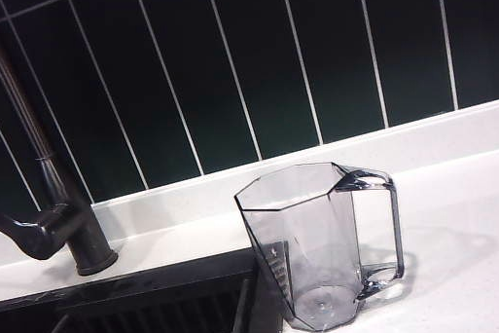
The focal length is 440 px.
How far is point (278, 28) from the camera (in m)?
0.487
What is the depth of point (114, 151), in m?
0.561
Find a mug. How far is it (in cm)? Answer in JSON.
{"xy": [312, 253], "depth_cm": 28.3}
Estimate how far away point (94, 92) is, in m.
0.533
